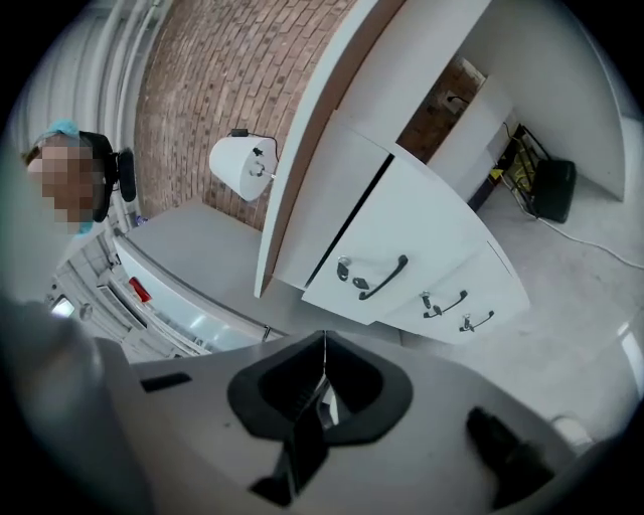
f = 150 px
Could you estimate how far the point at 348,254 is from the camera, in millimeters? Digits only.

217

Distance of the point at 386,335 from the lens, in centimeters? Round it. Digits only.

70

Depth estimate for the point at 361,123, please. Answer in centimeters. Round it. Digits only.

13

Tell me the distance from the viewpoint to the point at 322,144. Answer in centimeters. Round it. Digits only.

15

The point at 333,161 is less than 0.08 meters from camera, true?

nope

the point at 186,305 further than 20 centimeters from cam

yep

